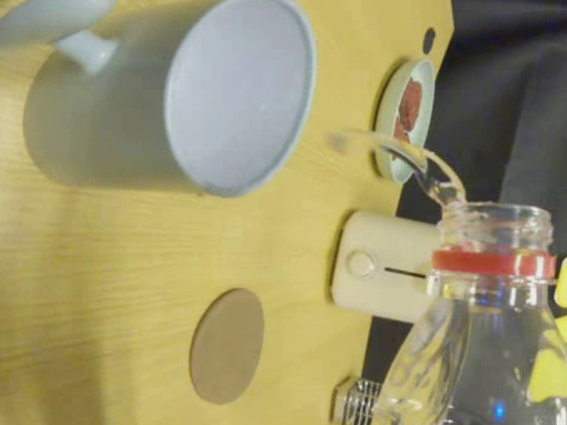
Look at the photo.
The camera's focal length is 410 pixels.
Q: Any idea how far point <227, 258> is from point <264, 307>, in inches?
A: Close to 3.4in.
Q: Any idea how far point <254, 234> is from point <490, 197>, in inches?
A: Close to 21.9in.
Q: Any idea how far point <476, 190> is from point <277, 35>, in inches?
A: Close to 27.5in.
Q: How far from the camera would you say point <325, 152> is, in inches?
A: Looks like 16.3in.
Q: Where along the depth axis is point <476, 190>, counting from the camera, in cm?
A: It's about 71.5cm away.
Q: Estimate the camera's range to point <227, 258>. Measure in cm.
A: Approximately 30.7cm.
